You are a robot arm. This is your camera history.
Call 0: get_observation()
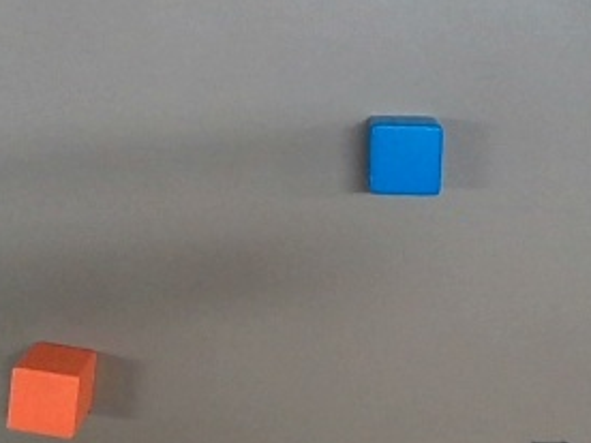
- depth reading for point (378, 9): 59.0 centimeters
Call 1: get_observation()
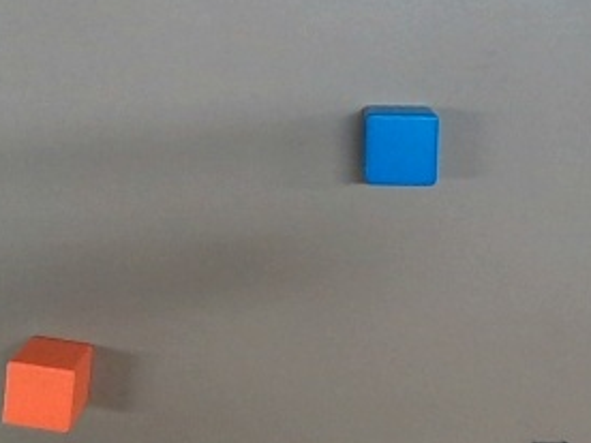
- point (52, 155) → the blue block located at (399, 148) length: 26.0 centimeters
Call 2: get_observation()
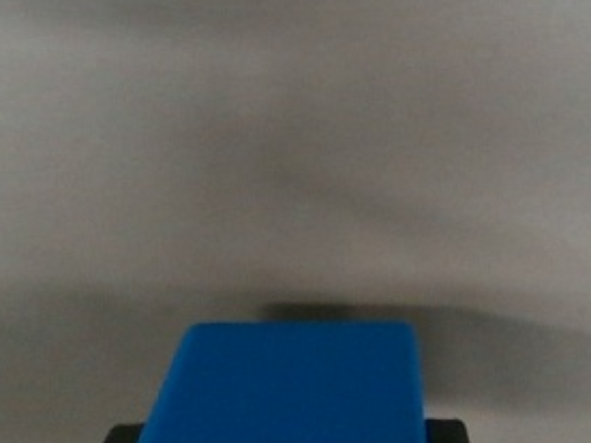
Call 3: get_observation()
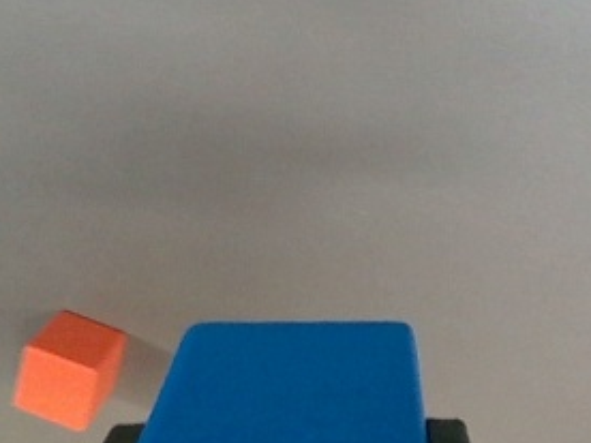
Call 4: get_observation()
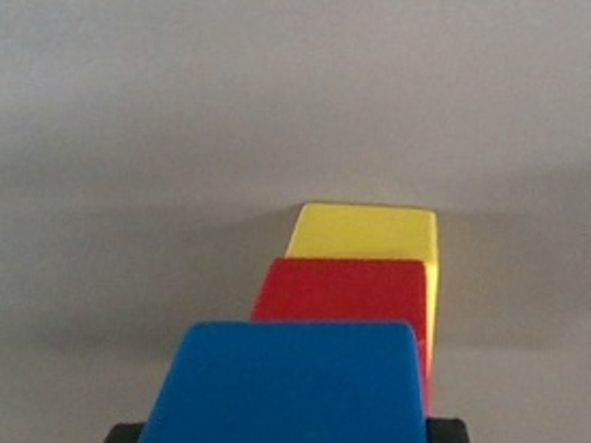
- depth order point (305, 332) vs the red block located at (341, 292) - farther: the red block located at (341, 292)
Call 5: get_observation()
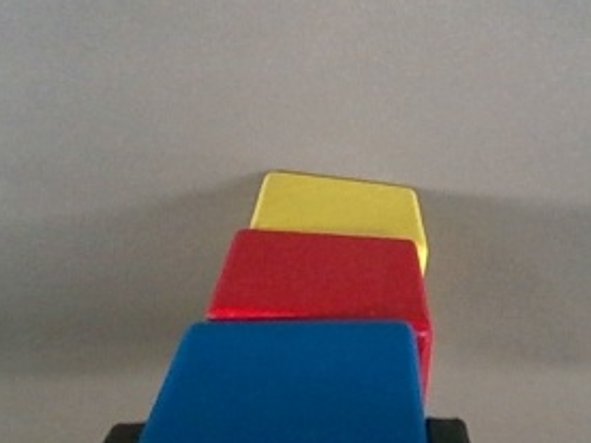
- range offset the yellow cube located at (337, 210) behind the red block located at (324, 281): 4.5 centimeters
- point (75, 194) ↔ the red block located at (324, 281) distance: 11.3 centimeters
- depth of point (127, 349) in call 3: 58.1 centimeters
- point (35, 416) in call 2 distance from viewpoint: 21.7 centimeters
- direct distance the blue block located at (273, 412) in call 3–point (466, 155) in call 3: 35.3 centimeters
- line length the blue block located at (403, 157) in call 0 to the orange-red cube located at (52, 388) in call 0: 30.7 centimeters
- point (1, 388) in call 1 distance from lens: 67.8 centimeters
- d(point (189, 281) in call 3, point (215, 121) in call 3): 11.2 centimeters
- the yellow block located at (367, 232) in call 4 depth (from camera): 28.7 centimeters
